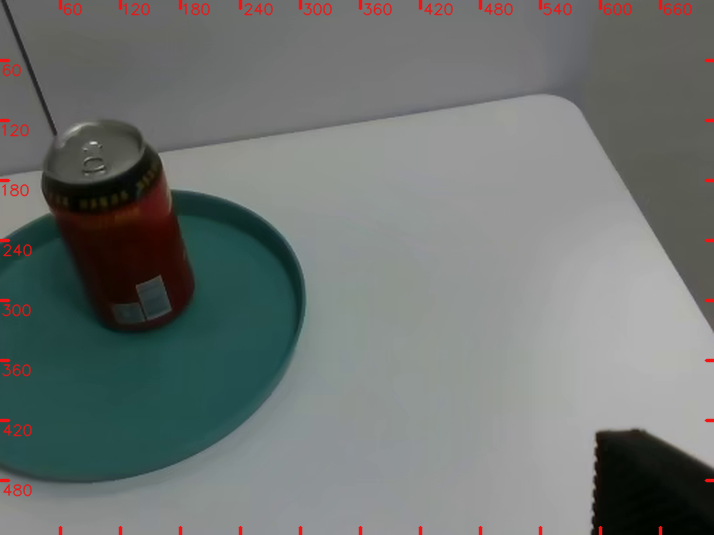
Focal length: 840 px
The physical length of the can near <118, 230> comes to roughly 11.7 centimeters.
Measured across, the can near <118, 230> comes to 5.9 centimeters.
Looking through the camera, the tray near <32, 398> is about 46.1 centimeters away.
